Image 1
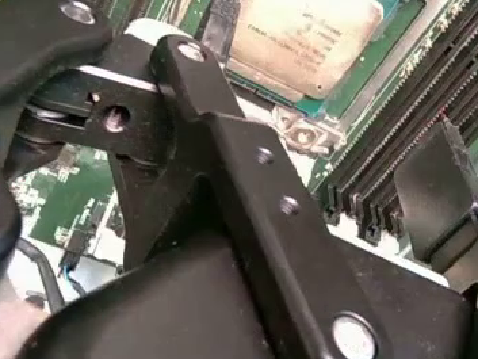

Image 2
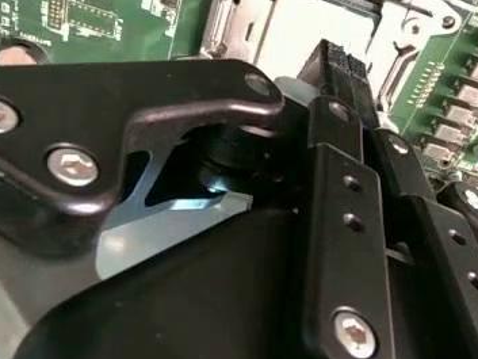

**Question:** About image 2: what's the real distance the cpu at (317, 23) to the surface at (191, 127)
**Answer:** About 4.7 inches apart.

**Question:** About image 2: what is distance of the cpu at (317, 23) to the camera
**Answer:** About 8.0 inches from the camera.

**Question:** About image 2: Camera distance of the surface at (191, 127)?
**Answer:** Estimated at 4.1 inches.

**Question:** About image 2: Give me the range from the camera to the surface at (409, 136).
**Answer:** 9.4 inches or so.

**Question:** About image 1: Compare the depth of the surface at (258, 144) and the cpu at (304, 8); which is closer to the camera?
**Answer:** The surface at (258, 144).

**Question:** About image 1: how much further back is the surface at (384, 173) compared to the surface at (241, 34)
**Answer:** The gap is 1.5 inches.

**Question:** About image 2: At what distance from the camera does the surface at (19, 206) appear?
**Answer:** Somewhere near 2.9 inches.

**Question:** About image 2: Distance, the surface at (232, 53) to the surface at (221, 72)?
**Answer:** About 4.3 inches apart.

